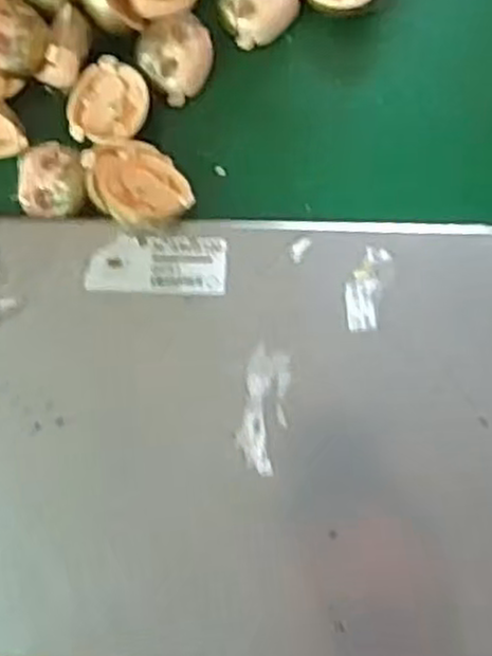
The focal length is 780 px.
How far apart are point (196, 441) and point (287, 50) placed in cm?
24.6

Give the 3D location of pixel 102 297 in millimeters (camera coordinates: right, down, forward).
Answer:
(-81, -17, 437)

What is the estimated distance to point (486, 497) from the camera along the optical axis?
40.8 centimetres

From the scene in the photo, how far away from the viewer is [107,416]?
0.427m

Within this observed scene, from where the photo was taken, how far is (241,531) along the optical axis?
1.351 feet

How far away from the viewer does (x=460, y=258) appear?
1.378 feet

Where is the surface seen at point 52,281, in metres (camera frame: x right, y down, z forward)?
(-0.110, -0.026, 0.440)

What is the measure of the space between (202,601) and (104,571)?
5.4 cm

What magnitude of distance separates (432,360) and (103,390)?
7.07 inches

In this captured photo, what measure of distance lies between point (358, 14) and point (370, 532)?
0.300 m

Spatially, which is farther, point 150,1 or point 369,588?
point 150,1

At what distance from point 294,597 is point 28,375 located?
186mm

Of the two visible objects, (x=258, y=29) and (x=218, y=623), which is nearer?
(x=218, y=623)

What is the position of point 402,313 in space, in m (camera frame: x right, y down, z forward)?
(0.085, -0.008, 0.423)

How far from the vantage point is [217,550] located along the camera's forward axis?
41.2 cm

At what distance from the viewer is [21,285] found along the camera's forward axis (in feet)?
1.449

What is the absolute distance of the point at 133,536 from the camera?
41.6 centimetres

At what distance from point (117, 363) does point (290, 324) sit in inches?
3.84

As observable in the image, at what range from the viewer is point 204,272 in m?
0.434

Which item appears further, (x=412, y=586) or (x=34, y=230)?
(x=34, y=230)

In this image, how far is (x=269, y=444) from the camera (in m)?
0.418
